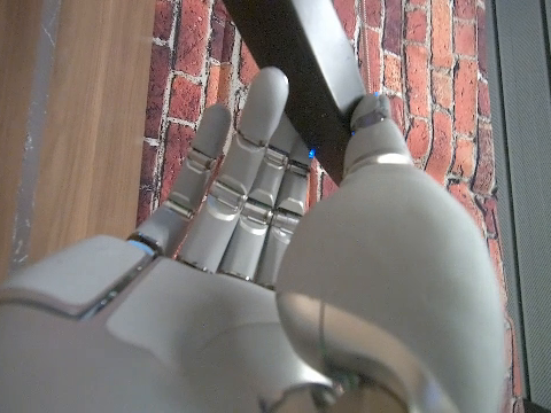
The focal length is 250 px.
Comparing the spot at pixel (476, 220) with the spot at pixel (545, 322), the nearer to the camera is the spot at pixel (476, 220).
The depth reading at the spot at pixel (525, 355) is 1142 mm.
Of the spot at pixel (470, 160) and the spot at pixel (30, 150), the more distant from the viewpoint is the spot at pixel (470, 160).
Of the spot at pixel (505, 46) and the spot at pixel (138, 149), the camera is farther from the spot at pixel (505, 46).
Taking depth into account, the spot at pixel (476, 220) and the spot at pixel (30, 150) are 783 mm apart.
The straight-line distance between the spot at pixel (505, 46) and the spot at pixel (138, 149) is 1546 mm.
